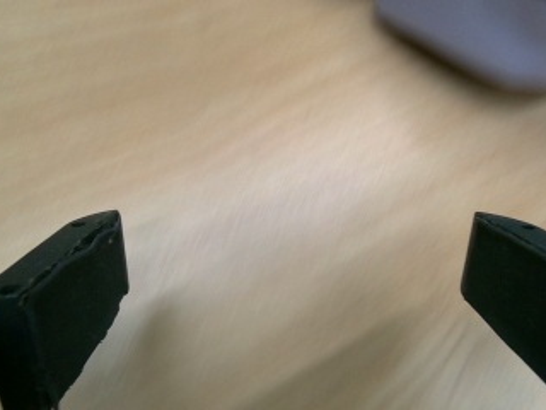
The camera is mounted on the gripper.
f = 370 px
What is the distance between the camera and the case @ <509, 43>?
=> Looks like 5.5 inches.
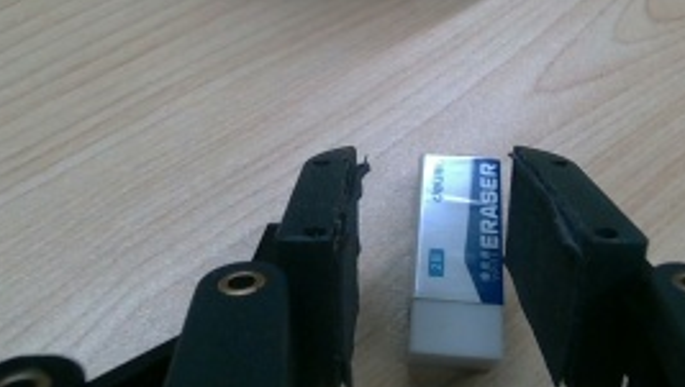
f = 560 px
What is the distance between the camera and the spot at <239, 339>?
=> Looks like 2.5 inches.
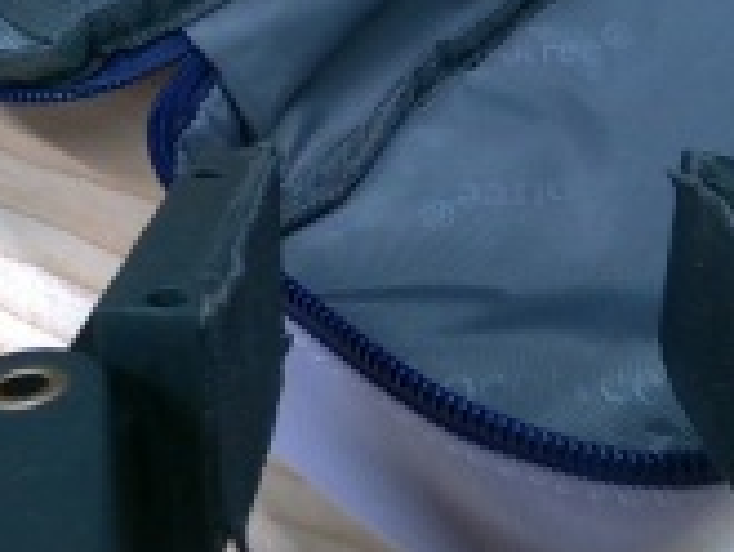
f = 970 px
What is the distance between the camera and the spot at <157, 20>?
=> Looks like 7.1 inches.
